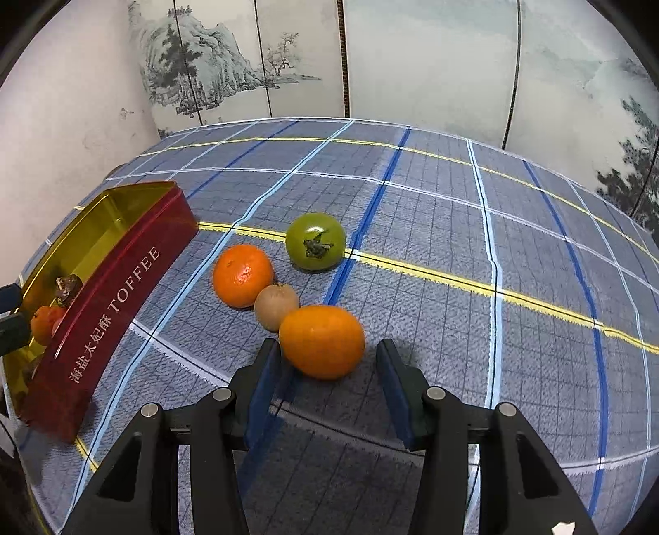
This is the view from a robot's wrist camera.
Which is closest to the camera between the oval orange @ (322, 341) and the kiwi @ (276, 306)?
the oval orange
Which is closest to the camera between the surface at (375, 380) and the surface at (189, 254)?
the surface at (375, 380)
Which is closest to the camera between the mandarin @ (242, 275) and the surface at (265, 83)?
the mandarin @ (242, 275)
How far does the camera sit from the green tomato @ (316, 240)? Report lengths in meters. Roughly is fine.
approximately 0.15 m
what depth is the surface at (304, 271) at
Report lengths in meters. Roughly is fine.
approximately 0.17 m
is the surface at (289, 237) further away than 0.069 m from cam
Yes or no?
yes
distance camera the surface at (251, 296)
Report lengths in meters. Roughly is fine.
approximately 0.13 m
